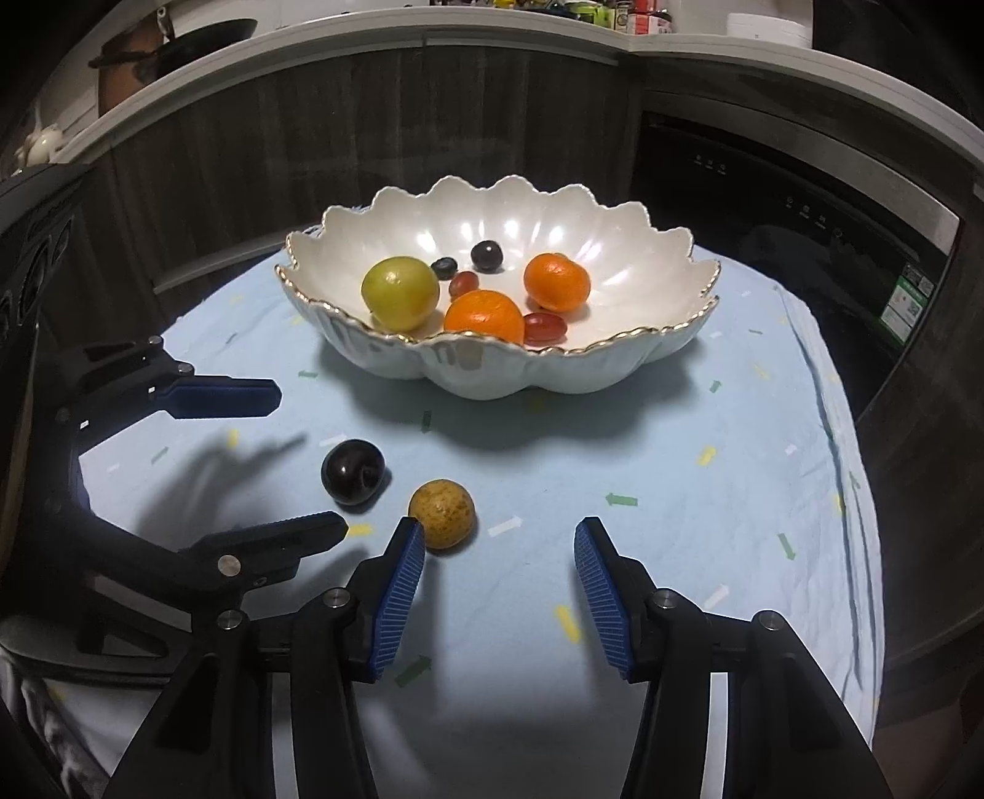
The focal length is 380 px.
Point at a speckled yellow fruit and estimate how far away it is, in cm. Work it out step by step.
Location: (442, 506)
Edge pixels: (427, 483), (459, 541)
Apparent size = √((459 − 427)² + (541 − 483)²) = 66 px
Actual size ≈ 2.5 cm
Distance = focal length × actual size ÷ apparent size = 380 × 2.5 ÷ 66 = 14.4 cm
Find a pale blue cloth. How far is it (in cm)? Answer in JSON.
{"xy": [517, 708], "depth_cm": 10.1}
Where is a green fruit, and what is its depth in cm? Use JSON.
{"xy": [401, 289], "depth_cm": 19.9}
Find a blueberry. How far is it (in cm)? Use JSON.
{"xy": [353, 470], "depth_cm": 14.4}
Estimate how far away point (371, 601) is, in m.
0.078
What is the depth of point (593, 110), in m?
0.507
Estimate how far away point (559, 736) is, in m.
0.094
